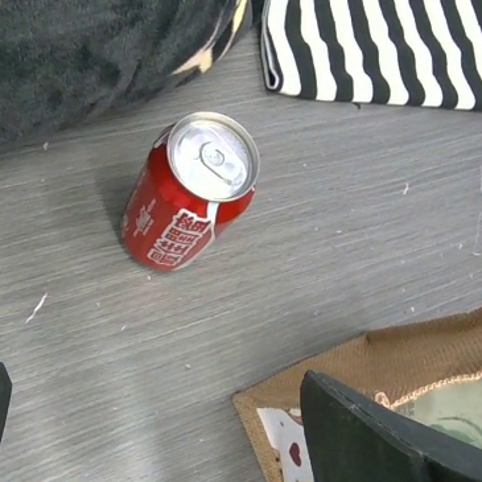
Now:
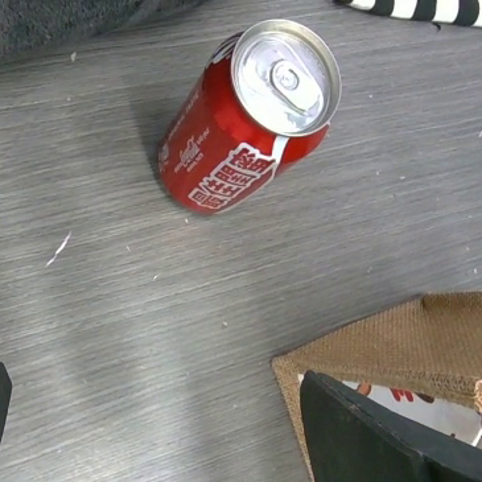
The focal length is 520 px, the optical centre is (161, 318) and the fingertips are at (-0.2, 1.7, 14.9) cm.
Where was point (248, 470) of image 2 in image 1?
out of view
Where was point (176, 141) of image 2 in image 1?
[132, 211]
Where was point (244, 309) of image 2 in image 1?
[205, 352]
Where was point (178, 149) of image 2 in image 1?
[134, 217]
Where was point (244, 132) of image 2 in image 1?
[183, 200]
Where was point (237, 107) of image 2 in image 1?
[175, 181]
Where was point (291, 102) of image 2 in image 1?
[219, 175]
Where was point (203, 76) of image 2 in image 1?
[148, 158]
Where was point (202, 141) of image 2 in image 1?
[151, 210]
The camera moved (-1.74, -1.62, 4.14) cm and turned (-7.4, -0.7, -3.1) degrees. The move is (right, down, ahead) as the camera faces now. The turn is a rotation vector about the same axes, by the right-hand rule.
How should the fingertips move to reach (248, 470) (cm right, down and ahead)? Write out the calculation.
Same point in image 1: out of view, so can't triangulate
Depth by eye: about 33.0 cm
Right of the camera = (x - centre x) * depth / focal length = (248 - 161) * 33.0 / 520 = 5.5 cm
Down from the camera = (y - centre y) * depth / focal length = (470 - 318) * 33.0 / 520 = 9.6 cm
From the fingertips = (right, down, depth) - fingertips = (5.5, 9.6, 33.0) - (-0.2, 1.7, 14.9) = (5.7, 7.9, 18.1) cm
Is that point where the fingertips would close? no
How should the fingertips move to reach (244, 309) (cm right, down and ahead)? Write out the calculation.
Same point in image 1: (205, 352)
Lens distortion: small
Corrected for the turn = (205, 352) rotated by (7.4, 0.7, 3.1) degrees = (211, 287)
Parallax in x = 211 - 244 = -33 px
Pixels from centre = 211 - 161 = 50 px
Depth = (focal length * move right - pixels from centre * move ahead) / parallax = (520 * (-1.74) - 50 * 4.14) / (-33) = (-904.8 - 207) / (-33) = -1111.8 / (-33) = 33.7 cm
Right of the camera = (x - centre x) * depth / focal length = (244 - 161) * 33.7 / 520 = 5.4 cm
Down from the camera = (y - centre y) * depth / focal length = (309 - 318) * 33.7 / 520 = -0.6 cm
From the fingertips = (right, down, depth) - fingertips = (5.4, -0.6, 33.7) - (-0.2, 1.7, 14.9) = (5.6, -2.3, 18.8) cm
Is that point where the fingertips would close? no
